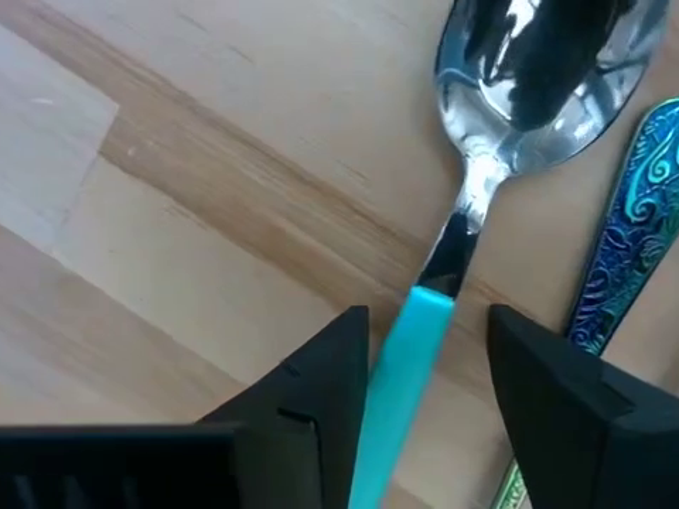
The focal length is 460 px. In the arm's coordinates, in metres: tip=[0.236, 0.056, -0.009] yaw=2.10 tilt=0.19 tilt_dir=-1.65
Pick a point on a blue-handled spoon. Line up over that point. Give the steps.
Blue-handled spoon: pixel (419, 332)
Spot straight below the gripper: (441, 331)
Gap right in the picture ≈ -0.004 m
Gap up in the picture ≈ 0.003 m
Picture right, in the arm's axes = (cos(yaw), sin(yaw)) = (cos(2.10), sin(2.10)) = (-0.505, 0.863)
Picture up, in the arm's axes = (-sin(yaw), cos(yaw)) = (-0.863, -0.505)
Move = gap right × picture right + gap up × picture up = -0.004 × (-0.505, 0.863) + 0.003 × (-0.863, -0.505) = (-0.001, -0.005) m
New position = tip + move = (0.236, 0.056) + (-0.001, -0.005) = (0.235, 0.051) m
Length of the move = √((-0.001)² + (-0.005)²) = 0.005 m
Lined up before moving (within 0.02 m)? 0.005 < 0.02, so yes
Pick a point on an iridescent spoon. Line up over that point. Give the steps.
Iridescent spoon: pixel (647, 212)
Spot straight below the gripper: (441, 331)
Gap right in the picture ≈ 0.041 m
Gap up in the picture ≈ 0.029 m
Picture right, in the arm's axes = (cos(yaw), sin(yaw)) = (cos(2.10), sin(2.10)) = (-0.505, 0.863)
Picture up, in the arm's axes = (-sin(yaw), cos(yaw)) = (-0.863, -0.505)
Move = gap right × picture right + gap up × picture up = 0.041 × (-0.505, 0.863) + 0.029 × (-0.863, -0.505) = (-0.046, 0.021) m
New position = tip + move = (0.236, 0.056) + (-0.046, 0.021) = (0.190, 0.077) m
Length of the move = √((-0.046)² + 0.021²) = 0.051 m
Lined up before moving (within 0.02 m)? 0.051 ≥ 0.02, so no
